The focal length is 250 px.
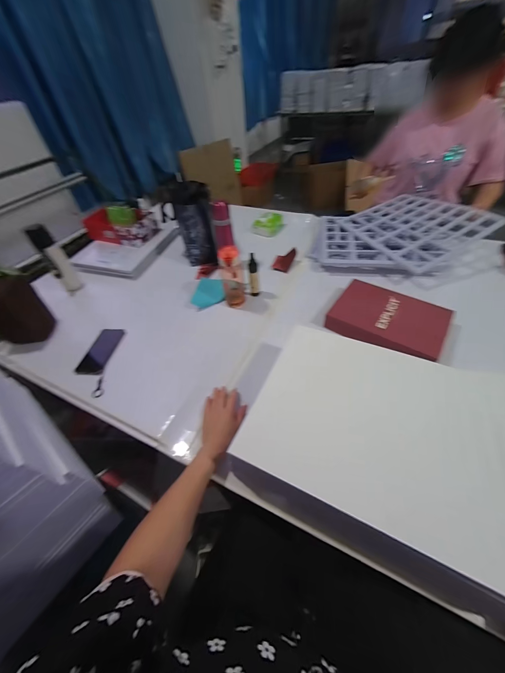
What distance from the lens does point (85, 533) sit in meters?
0.534

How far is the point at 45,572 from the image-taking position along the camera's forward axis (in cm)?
49.4

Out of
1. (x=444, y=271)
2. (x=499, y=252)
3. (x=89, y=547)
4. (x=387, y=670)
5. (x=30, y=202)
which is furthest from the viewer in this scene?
(x=30, y=202)

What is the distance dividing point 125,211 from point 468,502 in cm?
159.7

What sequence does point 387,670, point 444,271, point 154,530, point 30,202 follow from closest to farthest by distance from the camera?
point 154,530 < point 387,670 < point 444,271 < point 30,202

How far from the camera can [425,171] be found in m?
1.069

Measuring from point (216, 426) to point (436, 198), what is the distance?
131.2 cm

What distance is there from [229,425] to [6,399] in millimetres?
444

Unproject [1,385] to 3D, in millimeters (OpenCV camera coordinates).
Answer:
(-523, 103, 516)

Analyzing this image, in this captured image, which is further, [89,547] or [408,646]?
[89,547]

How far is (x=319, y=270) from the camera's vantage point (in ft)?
3.212

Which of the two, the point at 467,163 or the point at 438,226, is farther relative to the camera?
the point at 467,163

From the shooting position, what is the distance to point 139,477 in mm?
1023

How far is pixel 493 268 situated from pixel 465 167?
0.484 meters

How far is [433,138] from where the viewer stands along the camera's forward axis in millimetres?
1049

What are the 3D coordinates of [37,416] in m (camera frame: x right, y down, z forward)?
(-0.473, 0.176, 0.545)

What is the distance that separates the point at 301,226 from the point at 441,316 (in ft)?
2.489

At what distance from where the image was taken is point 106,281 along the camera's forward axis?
0.998 meters

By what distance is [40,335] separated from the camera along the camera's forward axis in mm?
901

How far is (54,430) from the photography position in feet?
1.844

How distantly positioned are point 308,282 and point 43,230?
979mm

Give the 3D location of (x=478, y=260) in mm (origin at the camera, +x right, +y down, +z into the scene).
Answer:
(940, -318, 1034)

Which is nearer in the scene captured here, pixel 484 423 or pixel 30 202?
pixel 484 423
